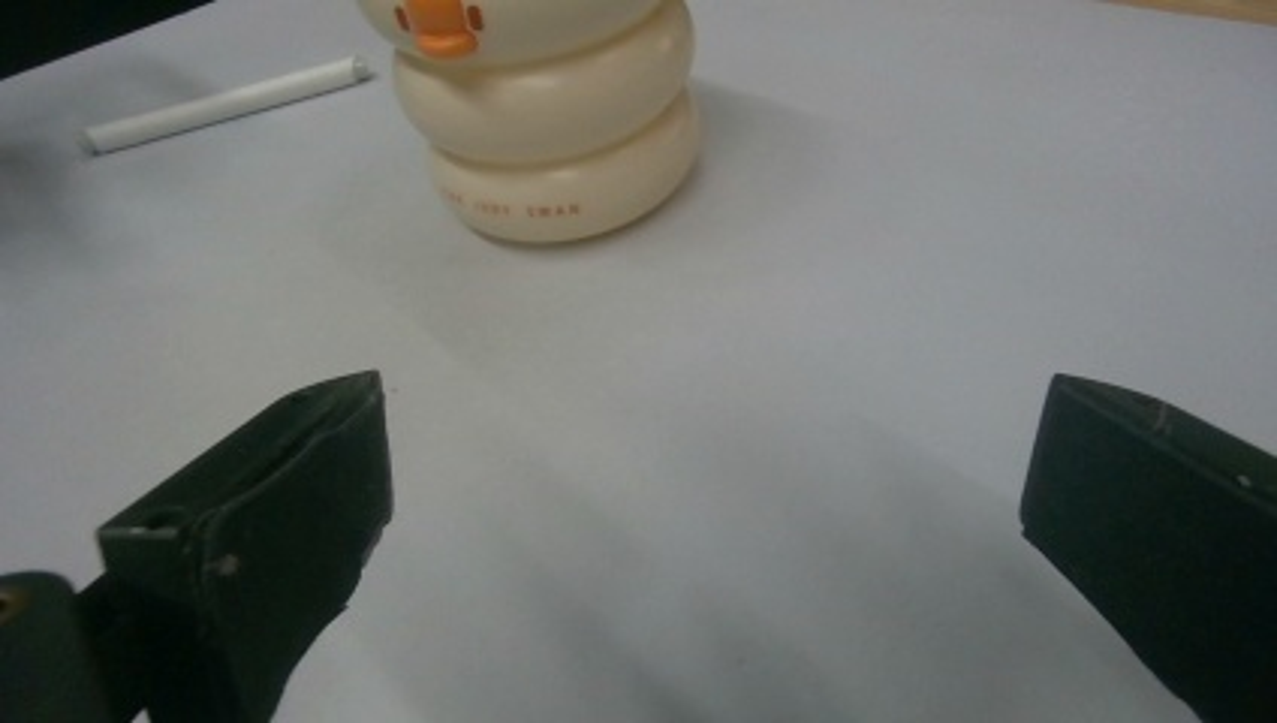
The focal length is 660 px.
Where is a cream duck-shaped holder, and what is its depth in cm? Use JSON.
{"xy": [543, 94], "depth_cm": 18.7}
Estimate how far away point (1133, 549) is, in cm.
7.1
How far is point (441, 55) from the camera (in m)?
0.172
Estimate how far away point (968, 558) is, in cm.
14.5
